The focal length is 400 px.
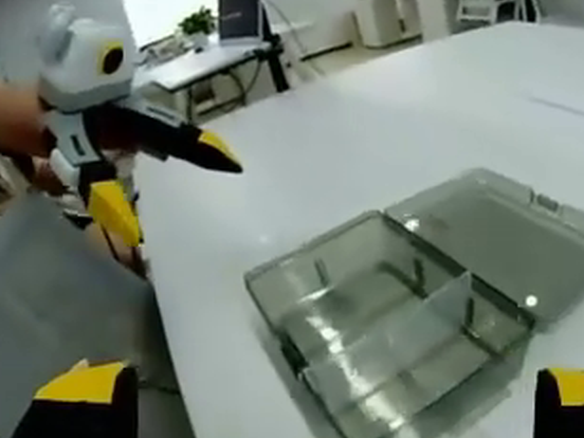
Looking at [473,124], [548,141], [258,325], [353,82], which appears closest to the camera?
[258,325]

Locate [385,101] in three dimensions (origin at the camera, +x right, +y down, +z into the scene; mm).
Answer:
(161, -204, 661)

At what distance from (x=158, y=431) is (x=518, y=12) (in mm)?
3853

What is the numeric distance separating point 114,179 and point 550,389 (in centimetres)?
26.9

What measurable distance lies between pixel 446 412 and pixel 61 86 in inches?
12.92

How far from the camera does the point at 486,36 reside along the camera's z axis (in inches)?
36.82

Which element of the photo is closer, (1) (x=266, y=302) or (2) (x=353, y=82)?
(1) (x=266, y=302)

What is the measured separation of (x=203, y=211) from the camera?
1.649 ft

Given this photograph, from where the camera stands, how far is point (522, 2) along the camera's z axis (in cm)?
272.4

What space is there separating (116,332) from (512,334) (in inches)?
11.81

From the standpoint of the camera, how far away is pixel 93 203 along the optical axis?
0.767 ft

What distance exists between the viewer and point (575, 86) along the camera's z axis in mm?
517

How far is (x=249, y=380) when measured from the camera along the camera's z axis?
265 millimetres

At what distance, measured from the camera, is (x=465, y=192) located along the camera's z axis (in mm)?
328

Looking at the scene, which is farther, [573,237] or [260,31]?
[260,31]

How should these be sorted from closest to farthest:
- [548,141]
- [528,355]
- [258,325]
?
[528,355], [258,325], [548,141]

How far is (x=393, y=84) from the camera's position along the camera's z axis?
0.739 metres

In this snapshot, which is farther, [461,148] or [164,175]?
[164,175]

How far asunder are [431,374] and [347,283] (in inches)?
4.36

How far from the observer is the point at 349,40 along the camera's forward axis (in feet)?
16.561

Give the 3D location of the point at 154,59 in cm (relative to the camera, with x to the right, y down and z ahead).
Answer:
(-122.2, -134.9, 314.4)

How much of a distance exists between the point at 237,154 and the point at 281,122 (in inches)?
4.92

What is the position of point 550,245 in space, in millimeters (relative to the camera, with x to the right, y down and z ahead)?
(186, 22, 247)
